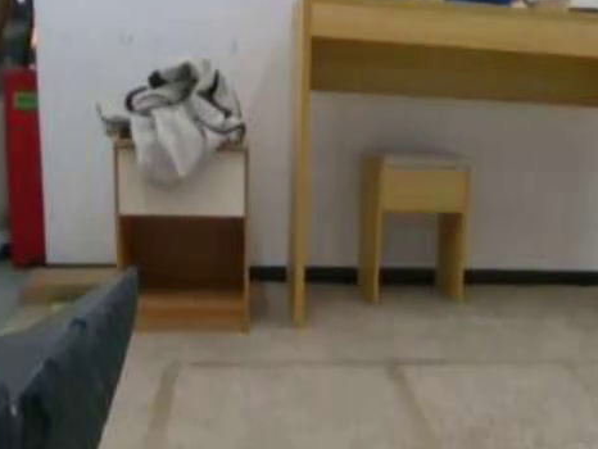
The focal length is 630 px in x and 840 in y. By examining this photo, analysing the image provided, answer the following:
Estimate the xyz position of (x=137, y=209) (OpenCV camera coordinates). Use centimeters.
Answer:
(-46.2, -2.9, 183.1)

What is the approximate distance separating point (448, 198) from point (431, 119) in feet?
1.03

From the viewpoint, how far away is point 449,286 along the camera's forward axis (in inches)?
90.46

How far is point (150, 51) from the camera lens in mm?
2307

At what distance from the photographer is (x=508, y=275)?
8.115ft

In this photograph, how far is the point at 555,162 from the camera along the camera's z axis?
244.5 cm

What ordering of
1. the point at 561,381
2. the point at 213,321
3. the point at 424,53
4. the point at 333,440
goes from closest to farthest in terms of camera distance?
1. the point at 333,440
2. the point at 561,381
3. the point at 213,321
4. the point at 424,53

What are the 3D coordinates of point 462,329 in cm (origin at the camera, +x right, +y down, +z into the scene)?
(53.2, 25.4, 199.1)

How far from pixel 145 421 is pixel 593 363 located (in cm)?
125.5

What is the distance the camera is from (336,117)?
2371 millimetres

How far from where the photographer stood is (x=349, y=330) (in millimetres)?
1944

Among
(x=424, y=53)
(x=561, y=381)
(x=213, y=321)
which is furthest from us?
(x=424, y=53)

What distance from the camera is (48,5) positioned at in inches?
89.21

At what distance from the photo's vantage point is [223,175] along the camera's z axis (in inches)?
73.33

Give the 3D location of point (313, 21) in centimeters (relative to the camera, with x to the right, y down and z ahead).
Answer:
(4.7, -45.4, 191.9)

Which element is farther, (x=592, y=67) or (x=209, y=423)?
(x=592, y=67)

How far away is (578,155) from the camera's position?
8.029 feet

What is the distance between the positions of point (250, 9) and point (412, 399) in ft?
4.18

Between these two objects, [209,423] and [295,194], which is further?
[295,194]

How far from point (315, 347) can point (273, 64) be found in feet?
2.89

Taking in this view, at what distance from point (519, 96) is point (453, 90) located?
25.4cm

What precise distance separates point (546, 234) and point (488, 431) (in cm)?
125.2

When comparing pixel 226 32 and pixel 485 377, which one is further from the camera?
pixel 226 32
